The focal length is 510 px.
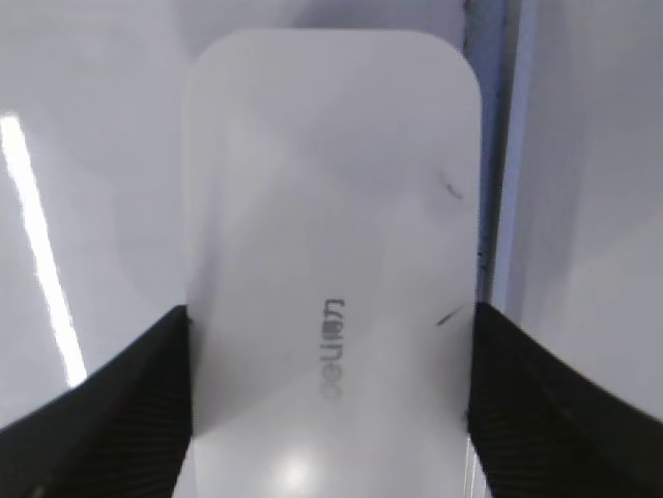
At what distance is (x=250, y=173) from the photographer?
10.1cm

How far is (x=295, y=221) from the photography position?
10.2cm

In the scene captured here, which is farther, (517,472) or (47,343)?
(47,343)

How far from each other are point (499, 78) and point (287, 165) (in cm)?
7.6

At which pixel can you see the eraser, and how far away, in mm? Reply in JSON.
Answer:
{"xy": [332, 167], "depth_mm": 101}

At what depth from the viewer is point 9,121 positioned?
14.9 cm

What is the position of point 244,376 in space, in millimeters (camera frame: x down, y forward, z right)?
(30, 106, -19)

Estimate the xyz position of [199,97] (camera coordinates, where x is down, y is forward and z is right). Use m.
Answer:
(-0.026, 0.100, -0.026)

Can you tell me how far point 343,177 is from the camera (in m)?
0.101

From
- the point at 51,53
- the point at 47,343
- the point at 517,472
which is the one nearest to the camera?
the point at 517,472

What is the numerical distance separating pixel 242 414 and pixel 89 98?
0.327ft

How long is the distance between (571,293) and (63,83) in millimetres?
170

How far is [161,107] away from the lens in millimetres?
147

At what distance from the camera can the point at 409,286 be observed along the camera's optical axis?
104mm

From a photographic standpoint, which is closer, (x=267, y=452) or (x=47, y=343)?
(x=267, y=452)

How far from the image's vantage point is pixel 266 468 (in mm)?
108

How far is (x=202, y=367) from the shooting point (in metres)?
0.107

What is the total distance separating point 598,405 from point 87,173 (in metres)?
0.144
